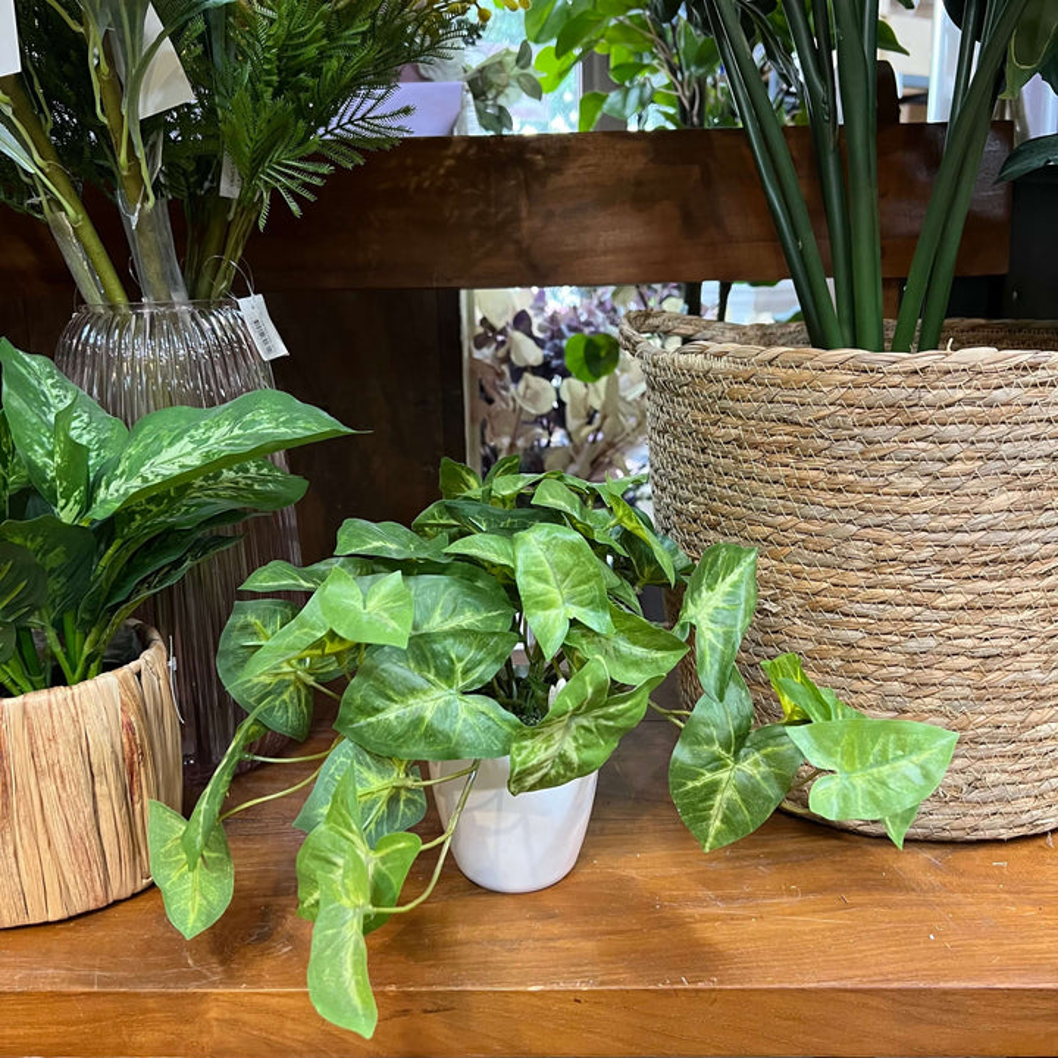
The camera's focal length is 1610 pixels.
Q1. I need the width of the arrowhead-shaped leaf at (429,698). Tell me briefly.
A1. I'd say 67 millimetres.

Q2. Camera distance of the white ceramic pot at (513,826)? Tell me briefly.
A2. It's roughly 942 millimetres from the lens.

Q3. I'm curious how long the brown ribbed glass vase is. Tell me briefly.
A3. Probably 312 millimetres.

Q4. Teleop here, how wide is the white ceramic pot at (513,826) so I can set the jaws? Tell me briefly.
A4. I'd estimate 88 millimetres.

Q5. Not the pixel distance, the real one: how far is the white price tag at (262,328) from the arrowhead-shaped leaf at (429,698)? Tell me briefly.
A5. They're about 352 millimetres apart.

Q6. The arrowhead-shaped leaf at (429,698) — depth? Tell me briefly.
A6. Roughly 869 millimetres from the viewpoint.

